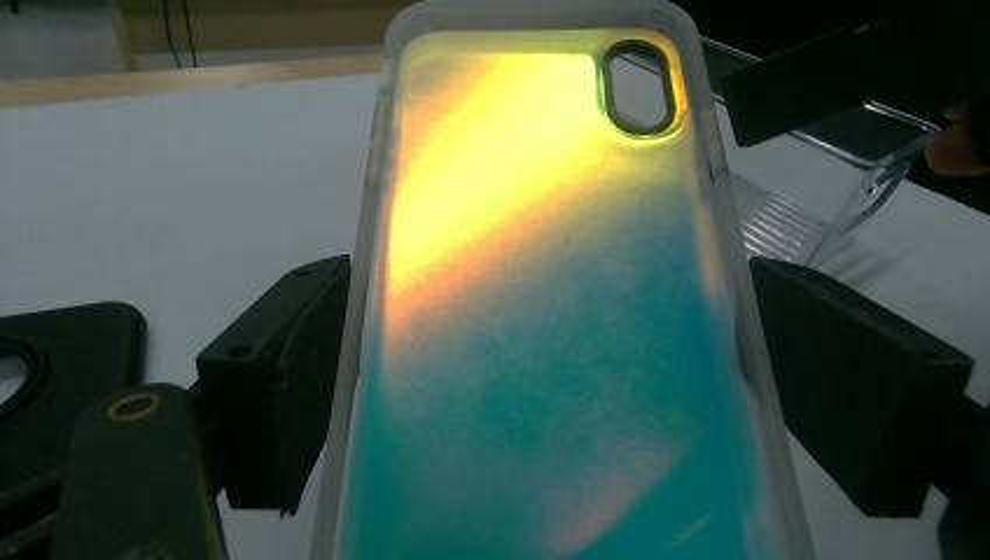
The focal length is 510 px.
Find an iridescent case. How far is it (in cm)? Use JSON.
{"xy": [568, 432], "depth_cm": 8.3}
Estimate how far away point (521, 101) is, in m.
0.10
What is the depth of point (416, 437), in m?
0.08
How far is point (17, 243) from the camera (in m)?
0.21
